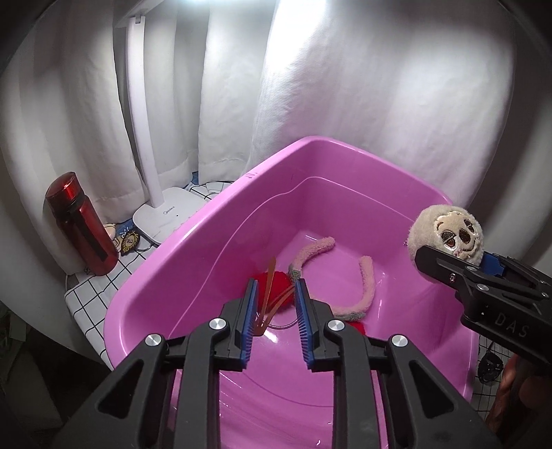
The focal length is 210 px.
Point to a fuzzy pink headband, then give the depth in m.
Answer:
(366, 287), 0.310 m

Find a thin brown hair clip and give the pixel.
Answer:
[267, 297]

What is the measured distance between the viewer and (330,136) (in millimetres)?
298

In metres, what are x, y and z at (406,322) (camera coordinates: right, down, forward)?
(0.169, 0.117, 0.217)

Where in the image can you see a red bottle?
(81, 228)

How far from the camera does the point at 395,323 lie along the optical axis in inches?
9.49

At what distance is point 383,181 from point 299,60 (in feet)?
0.672

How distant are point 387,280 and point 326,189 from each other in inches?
7.84

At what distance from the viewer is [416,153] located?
9.79 inches

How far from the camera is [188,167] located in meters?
0.458

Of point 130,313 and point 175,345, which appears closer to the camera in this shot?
point 175,345

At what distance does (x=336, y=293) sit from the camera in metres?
0.321

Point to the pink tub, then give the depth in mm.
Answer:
[193,249], 150 mm

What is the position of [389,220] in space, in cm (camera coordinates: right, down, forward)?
(18.3, -1.7, 30.8)

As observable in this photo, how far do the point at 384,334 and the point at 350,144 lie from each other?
297mm

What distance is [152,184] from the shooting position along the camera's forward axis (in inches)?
13.84

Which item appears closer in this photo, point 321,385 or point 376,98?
point 321,385

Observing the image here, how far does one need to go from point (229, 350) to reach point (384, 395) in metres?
0.062

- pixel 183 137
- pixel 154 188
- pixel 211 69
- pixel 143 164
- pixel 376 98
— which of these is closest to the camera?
pixel 376 98

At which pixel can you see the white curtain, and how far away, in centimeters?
(380, 86), 23.3 centimeters

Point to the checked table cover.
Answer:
[90,294]

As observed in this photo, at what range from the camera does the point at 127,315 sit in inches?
3.77

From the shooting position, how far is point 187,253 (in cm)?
14.5
